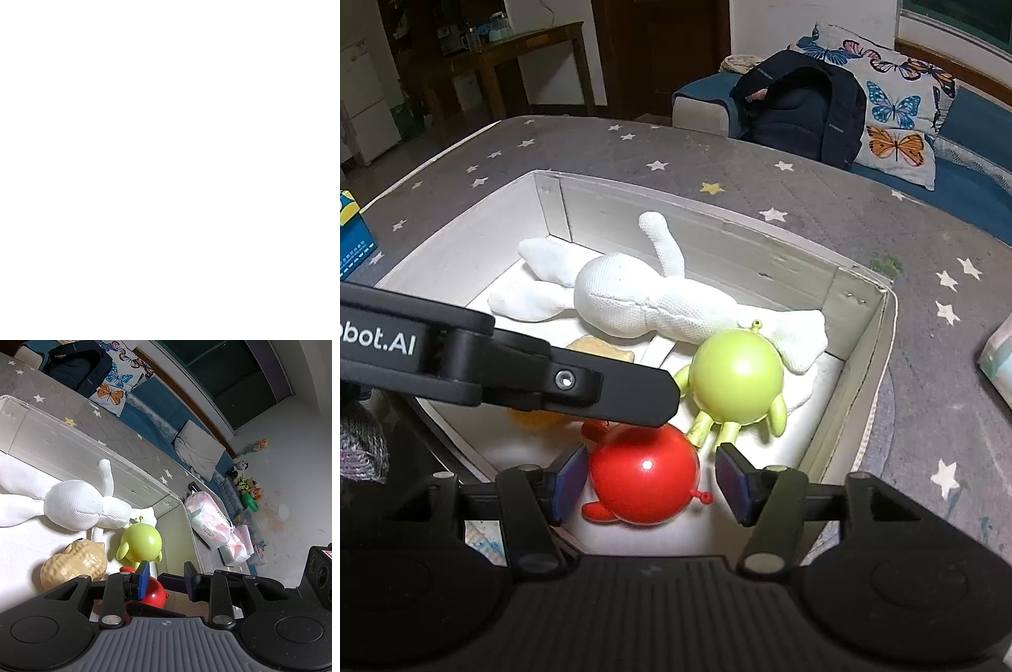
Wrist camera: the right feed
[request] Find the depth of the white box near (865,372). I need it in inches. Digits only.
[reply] 6.5
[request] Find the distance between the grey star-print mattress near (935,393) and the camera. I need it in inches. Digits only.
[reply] 8.5
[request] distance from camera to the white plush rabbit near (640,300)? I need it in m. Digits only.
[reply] 0.217
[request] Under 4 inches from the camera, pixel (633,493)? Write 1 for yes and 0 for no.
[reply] 0
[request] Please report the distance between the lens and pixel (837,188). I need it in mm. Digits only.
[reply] 379
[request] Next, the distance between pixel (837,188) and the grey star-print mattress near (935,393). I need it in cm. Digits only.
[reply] 25.8
